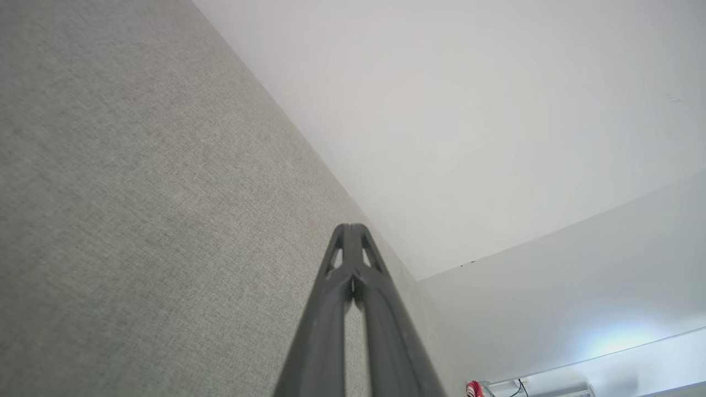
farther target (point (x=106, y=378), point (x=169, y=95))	point (x=169, y=95)
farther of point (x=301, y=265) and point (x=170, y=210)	point (x=301, y=265)
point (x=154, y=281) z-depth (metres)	0.16
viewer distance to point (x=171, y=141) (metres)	0.21
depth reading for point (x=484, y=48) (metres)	0.50
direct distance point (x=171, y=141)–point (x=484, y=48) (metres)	0.54
